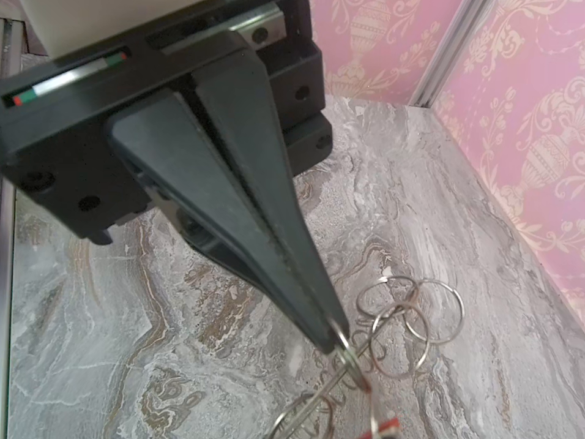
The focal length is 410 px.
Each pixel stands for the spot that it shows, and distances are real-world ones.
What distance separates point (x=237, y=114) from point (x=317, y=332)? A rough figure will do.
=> 63 millimeters
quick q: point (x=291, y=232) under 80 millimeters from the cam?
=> nope
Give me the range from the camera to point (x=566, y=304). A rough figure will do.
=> 612 millimeters
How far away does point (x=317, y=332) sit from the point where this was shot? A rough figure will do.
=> 111 millimeters
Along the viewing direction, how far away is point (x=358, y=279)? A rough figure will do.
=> 523 millimeters
